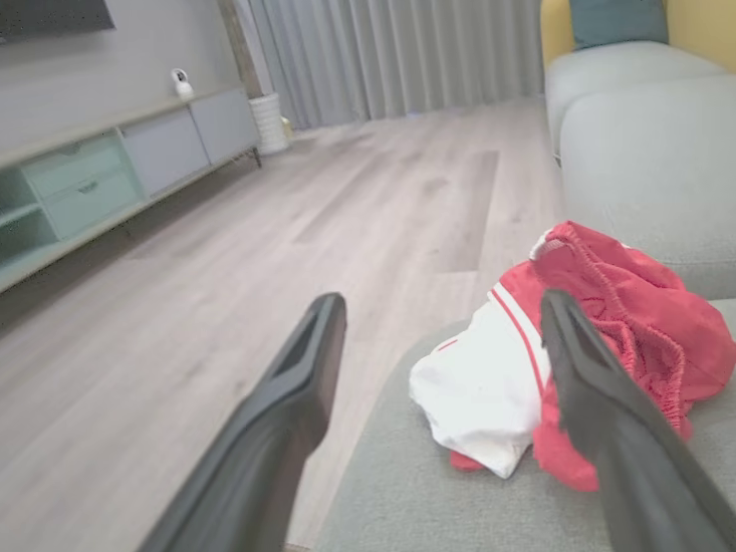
<question>Work out which of pixel <471, 383> and pixel <111, 206> is closer to the camera.</question>
<answer>pixel <471, 383></answer>
<question>Next, the distance between pixel <360, 411> and pixel <111, 206>. Answer in meters.</question>
<answer>1.62</answer>
<question>From where this photo was taken, how far away is pixel <430, 297>, in meters?</question>
<answer>1.28</answer>
